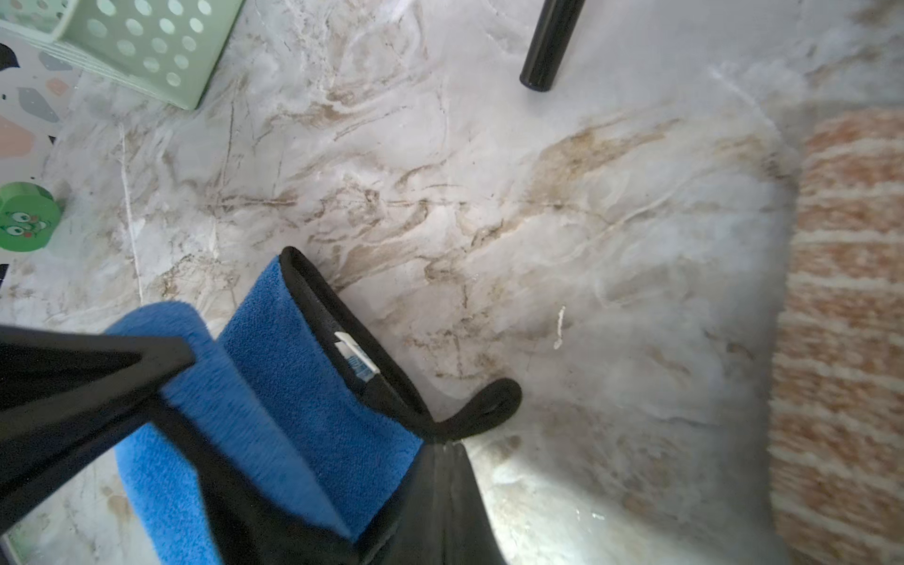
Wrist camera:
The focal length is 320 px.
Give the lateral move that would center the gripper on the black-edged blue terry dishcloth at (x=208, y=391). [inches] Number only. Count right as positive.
-3.2

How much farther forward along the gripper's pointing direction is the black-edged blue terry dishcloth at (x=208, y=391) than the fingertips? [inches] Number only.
0.7

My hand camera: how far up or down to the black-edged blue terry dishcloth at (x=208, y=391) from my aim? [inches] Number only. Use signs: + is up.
0.3

